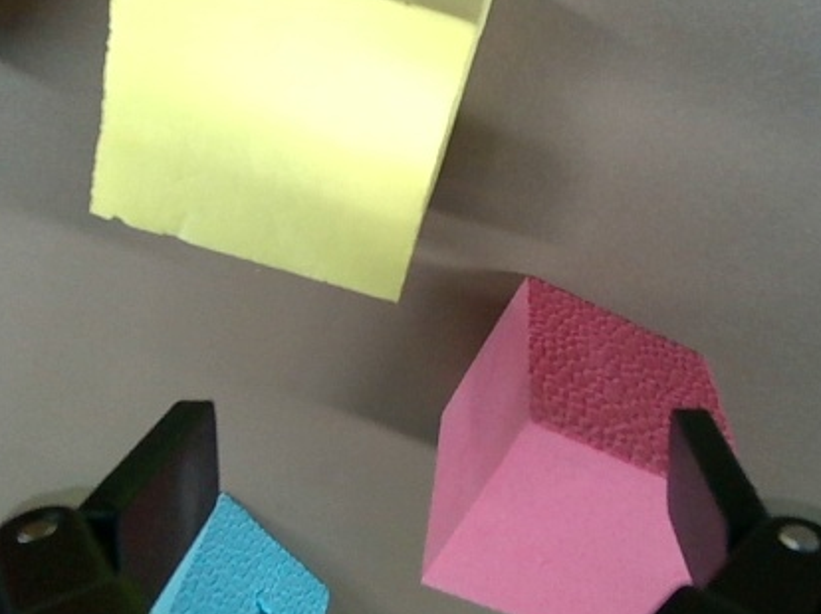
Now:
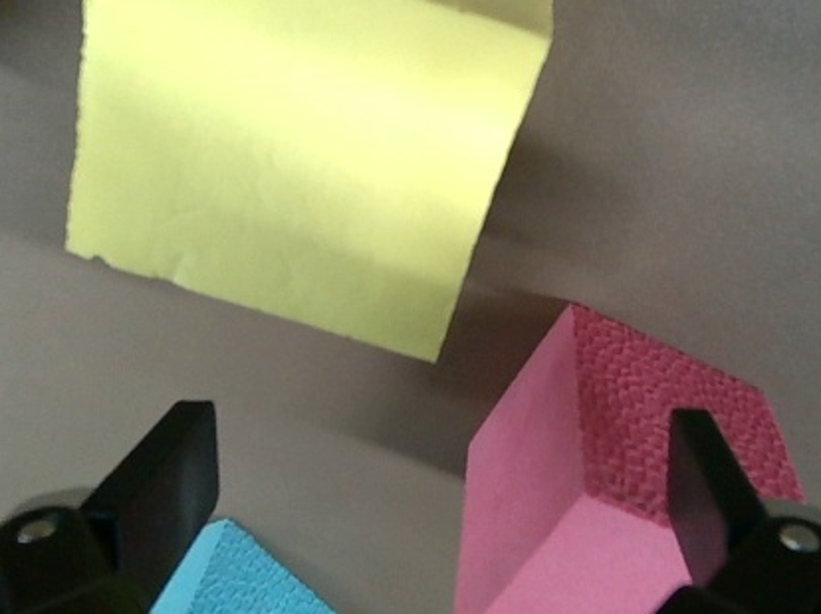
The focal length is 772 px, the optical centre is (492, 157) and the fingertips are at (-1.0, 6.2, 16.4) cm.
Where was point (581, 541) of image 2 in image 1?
[529, 466]
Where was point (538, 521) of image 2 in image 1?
[494, 455]
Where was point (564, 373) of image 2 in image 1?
[519, 333]
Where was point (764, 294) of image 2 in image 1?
[696, 264]
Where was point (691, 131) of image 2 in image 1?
[622, 118]
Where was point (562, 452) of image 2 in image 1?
[514, 394]
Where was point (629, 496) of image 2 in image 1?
[569, 424]
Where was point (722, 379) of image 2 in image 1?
[664, 343]
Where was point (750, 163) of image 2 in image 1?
[675, 145]
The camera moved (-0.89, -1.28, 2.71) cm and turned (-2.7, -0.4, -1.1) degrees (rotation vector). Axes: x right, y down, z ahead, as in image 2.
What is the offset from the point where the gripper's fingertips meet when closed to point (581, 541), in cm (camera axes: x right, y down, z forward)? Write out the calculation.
In image 1: (529, 466)
Lens distortion: small
With the camera's turn undone = (529, 466) rotated by (2.7, 0.4, 1.1) degrees = (528, 425)
Disparity in y = 425 - 541 = -116 px
Pixels from centre = 425 - 157 = 268 px
Depth = (focal length * move down - pixels from centre * move ahead) / disparity = (772 * (-1.28) - 268 * 2.71) / (-116) = (-988.16 - 726.28) / (-116) = -1714.44 / (-116) = 14.8 cm
Right of the camera = (x - centre x) * depth / focal length = (581 - 492) * 14.8 / 772 = 1.7 cm
Down from the camera = (y - centre y) * depth / focal length = (541 - 157) * 14.8 / 772 = 7.4 cm
From the fingertips = (right, down, depth) - fingertips = (1.7, 7.4, 14.8) - (-1.0, 6.2, 16.4) = (2.7, 1.2, -1.6) cm
Would closing now pinch that exact spot? maybe
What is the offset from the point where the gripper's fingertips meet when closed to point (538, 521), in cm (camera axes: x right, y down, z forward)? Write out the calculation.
In image 1: (494, 455)
Lens distortion: small
With the camera's turn undone = (494, 455) rotated by (2.7, 0.4, 1.1) degrees = (494, 414)
Disparity in y = 414 - 521 = -107 px
Pixels from centre = 414 - 157 = 257 px
Depth = (focal length * move down - pixels from centre * move ahead) / disparity = (772 * (-1.28) - 257 * 2.71) / (-107) = (-988.16 - 696.47) / (-107) = -1684.63 / (-107) = 15.7 cm
Right of the camera = (x - centre x) * depth / focal length = (538 - 492) * 15.7 / 772 = 0.9 cm
Down from the camera = (y - centre y) * depth / focal length = (521 - 157) * 15.7 / 772 = 7.4 cm
From the fingertips = (right, down, depth) - fingertips = (0.9, 7.4, 15.7) - (-1.0, 6.2, 16.4) = (1.9, 1.2, -0.7) cm
Would closing now pinch that exact spot? maybe
